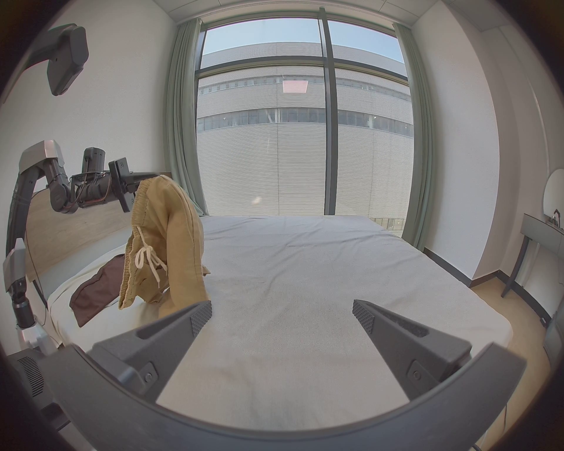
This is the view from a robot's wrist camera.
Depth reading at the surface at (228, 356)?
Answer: 266 millimeters
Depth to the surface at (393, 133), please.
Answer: 1188 millimeters
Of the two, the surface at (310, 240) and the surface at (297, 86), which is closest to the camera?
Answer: The surface at (310, 240)
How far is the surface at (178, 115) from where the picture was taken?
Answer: 1111 millimeters
